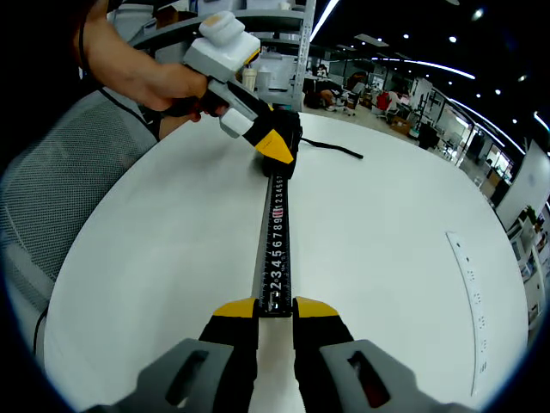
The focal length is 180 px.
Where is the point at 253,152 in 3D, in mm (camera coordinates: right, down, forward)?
(-42, -101, 298)

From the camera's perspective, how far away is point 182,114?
179 millimetres

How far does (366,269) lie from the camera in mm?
163

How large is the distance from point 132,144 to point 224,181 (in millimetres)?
256

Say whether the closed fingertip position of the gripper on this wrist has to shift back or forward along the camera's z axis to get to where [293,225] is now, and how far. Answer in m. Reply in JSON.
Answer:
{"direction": "forward", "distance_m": 0.069}

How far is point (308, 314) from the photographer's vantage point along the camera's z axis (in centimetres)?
8.2

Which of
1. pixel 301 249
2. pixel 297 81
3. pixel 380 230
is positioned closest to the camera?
pixel 301 249

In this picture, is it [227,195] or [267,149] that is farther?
[227,195]

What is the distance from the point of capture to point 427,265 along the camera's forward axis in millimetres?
166

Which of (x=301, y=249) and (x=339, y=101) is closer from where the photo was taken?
(x=301, y=249)

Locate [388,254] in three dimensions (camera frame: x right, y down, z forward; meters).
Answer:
(0.126, 0.048, 0.177)

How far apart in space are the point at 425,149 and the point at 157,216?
4450 millimetres

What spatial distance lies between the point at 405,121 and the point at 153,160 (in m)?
4.87

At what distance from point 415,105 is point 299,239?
18.398 ft

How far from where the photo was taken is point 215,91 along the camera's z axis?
0.14m

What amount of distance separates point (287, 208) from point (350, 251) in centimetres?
8.1

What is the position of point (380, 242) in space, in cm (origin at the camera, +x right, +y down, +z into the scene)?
(12.1, 3.5, 18.8)

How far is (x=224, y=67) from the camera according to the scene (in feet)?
0.43

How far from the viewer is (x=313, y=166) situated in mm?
282

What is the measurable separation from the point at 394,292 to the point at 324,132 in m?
0.38

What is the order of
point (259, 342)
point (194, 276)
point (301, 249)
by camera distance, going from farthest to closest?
point (301, 249) → point (194, 276) → point (259, 342)

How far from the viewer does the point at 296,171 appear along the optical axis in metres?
0.27

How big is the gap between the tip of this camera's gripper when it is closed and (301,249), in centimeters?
5.9

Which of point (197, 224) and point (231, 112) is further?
point (197, 224)

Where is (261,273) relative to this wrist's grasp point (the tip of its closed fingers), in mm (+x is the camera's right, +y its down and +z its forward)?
(-16, -15, 7)

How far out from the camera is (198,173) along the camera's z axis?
0.25m

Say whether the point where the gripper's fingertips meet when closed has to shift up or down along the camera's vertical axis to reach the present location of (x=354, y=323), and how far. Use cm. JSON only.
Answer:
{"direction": "down", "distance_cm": 3.4}
